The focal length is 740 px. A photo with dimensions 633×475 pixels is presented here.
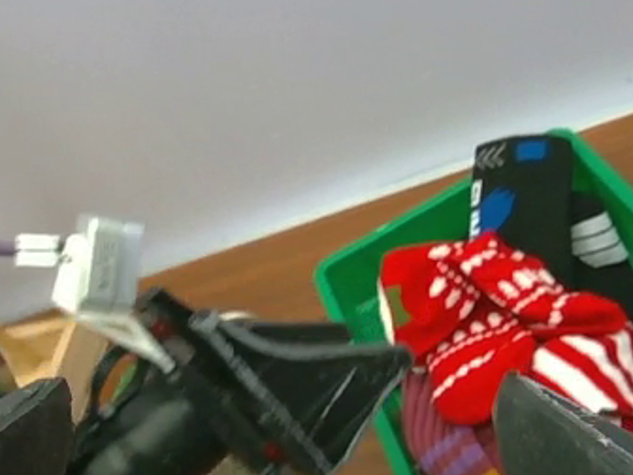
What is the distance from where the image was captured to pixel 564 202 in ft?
1.89

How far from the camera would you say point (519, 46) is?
0.70 meters

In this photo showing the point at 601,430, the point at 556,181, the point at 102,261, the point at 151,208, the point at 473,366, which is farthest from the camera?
the point at 151,208

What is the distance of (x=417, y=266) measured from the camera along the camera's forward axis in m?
0.54

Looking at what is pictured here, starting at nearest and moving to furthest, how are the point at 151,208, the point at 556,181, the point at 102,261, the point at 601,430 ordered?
the point at 601,430 < the point at 102,261 < the point at 556,181 < the point at 151,208

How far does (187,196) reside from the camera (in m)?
0.84

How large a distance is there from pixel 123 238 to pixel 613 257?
15.82 inches

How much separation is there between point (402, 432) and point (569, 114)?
388mm

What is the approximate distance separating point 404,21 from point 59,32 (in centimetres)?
31.9

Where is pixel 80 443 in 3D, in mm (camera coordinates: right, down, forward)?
(-111, 97, 337)

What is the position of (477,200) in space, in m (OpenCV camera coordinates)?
(0.130, -0.029, 0.612)

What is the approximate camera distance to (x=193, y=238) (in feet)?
2.85

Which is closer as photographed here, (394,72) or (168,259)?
(394,72)

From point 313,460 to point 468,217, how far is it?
359 millimetres

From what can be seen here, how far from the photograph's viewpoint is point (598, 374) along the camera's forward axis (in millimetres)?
434

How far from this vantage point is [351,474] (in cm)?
57.0

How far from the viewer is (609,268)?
578mm

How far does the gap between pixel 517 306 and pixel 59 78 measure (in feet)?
1.63

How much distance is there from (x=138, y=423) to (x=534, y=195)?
0.38 meters

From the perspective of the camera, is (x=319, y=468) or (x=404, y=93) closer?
(x=319, y=468)

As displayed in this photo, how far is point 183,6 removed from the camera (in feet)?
2.23

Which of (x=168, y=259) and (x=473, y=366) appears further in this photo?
(x=168, y=259)

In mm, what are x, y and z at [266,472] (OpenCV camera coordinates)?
(-24, 112, 346)
